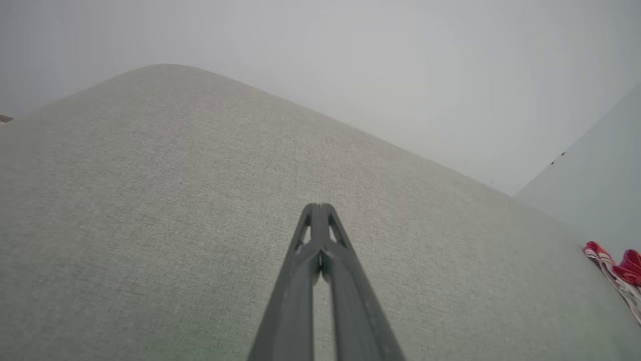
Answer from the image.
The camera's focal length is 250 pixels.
Q1. From where the camera sits, does pixel (226, 181) lie nearer than pixel (483, 251)?
Options: No | Yes
A1. Yes

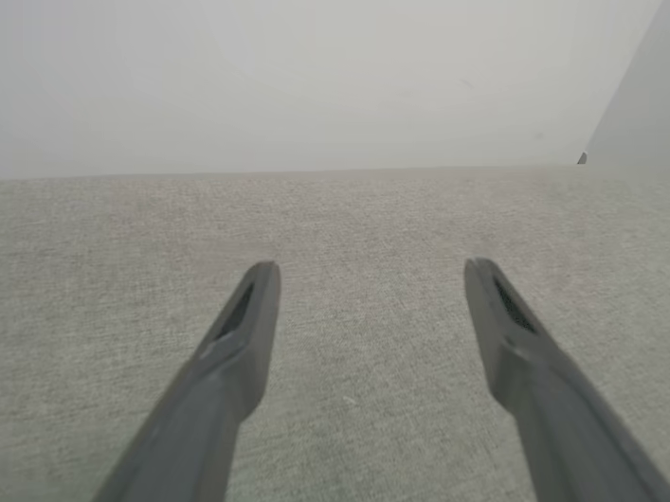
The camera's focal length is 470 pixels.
Q2. From where the camera sits, does pixel (442, 243) lie nearer than the white wall at (197, 19)?
Options: No | Yes
A2. Yes

